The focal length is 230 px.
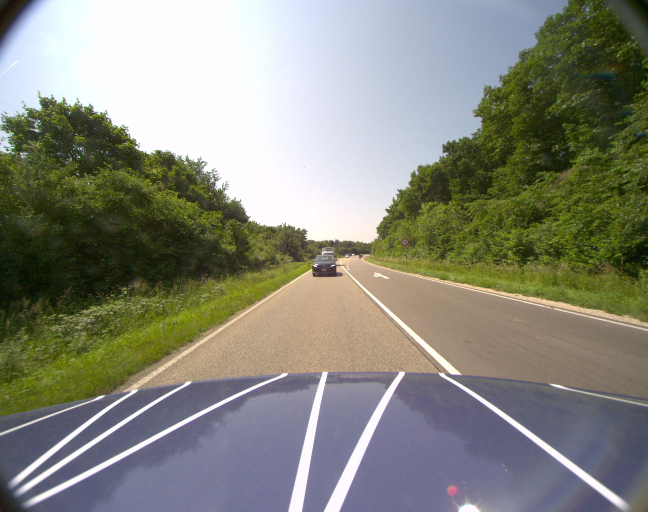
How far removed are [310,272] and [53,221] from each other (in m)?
17.8

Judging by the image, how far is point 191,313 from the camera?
714cm

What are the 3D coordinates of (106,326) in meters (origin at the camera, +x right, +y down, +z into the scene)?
(-5.06, 1.56, 5.26)

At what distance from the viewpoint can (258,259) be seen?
23.5m

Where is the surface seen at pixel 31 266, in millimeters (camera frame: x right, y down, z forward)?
(-7592, 210, 5883)

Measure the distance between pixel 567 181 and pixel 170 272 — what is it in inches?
827

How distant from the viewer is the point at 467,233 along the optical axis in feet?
64.0

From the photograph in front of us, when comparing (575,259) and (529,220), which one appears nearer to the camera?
(575,259)

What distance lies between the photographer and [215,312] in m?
6.73

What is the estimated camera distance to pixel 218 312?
698 cm

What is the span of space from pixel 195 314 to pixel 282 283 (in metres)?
6.46

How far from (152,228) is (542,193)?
21.1 m

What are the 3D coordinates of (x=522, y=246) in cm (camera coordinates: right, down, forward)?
(1099, -64, 1267)

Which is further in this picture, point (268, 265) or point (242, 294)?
point (268, 265)

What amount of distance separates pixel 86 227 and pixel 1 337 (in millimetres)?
4708

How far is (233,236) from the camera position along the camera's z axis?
1848 centimetres

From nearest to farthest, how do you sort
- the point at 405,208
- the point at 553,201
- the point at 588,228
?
the point at 588,228
the point at 553,201
the point at 405,208

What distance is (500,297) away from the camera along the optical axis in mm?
8038

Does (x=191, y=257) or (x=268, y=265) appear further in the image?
(x=268, y=265)

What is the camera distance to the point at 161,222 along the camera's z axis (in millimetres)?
11146

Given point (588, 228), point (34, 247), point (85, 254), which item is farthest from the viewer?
point (85, 254)

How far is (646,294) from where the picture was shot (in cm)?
643

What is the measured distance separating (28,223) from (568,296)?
15.4 metres
